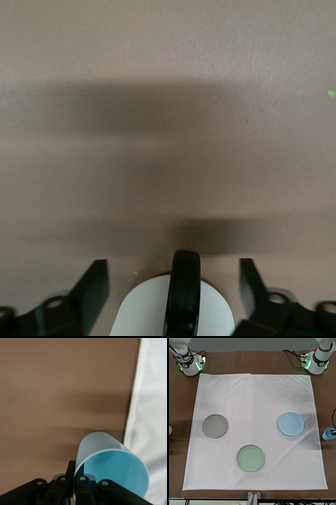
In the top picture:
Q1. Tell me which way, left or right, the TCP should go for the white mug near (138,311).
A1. It's left for the white mug near (138,311).

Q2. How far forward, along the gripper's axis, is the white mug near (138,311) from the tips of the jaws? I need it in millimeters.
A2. About 10mm along the axis.

